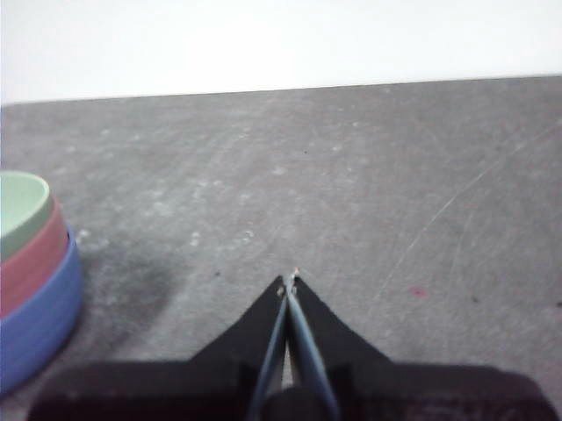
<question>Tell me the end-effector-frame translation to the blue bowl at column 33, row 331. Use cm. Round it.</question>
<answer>15 centimetres left, then 8 centimetres down, then 8 centimetres forward</answer>
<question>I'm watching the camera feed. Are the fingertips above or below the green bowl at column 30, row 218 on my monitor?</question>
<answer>below</answer>
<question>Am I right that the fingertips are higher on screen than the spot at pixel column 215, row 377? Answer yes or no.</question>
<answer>yes</answer>
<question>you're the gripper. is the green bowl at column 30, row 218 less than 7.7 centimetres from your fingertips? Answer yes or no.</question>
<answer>no</answer>
